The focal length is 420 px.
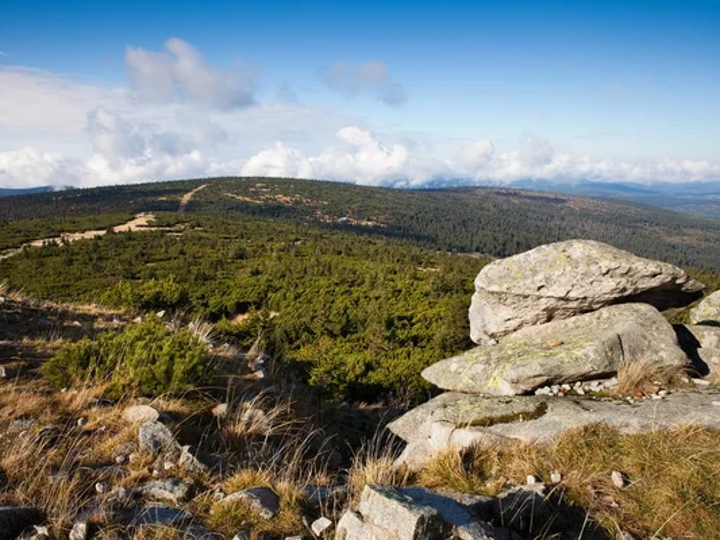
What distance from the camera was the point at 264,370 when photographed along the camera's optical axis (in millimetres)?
9004

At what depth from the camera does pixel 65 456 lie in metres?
4.20

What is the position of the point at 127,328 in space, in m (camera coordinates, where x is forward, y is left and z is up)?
(7.13, 4.03, -1.03)

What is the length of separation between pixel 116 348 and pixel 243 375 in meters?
2.38

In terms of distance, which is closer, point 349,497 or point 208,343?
point 349,497

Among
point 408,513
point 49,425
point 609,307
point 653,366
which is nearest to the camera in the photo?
point 408,513

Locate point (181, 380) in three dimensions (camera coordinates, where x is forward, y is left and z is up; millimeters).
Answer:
(5995, 2593, -1605)

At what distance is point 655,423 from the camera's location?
551cm

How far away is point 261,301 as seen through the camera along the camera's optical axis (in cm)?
5042

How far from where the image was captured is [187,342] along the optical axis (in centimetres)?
691

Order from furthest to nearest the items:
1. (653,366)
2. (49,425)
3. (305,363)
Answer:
(305,363) → (653,366) → (49,425)

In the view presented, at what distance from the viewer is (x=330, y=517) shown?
146 inches

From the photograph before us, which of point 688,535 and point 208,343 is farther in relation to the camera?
point 208,343

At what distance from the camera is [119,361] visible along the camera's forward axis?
6.19m

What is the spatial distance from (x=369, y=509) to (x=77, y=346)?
546cm

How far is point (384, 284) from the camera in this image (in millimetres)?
58228

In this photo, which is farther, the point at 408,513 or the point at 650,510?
the point at 650,510

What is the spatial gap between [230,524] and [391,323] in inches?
1438

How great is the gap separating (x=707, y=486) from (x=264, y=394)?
588 cm

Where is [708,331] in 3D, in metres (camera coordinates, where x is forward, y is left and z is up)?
(8.27, -6.65, -1.18)

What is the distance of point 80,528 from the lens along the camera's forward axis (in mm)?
3068

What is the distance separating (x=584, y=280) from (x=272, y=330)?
29.8 meters

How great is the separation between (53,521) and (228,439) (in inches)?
90.0
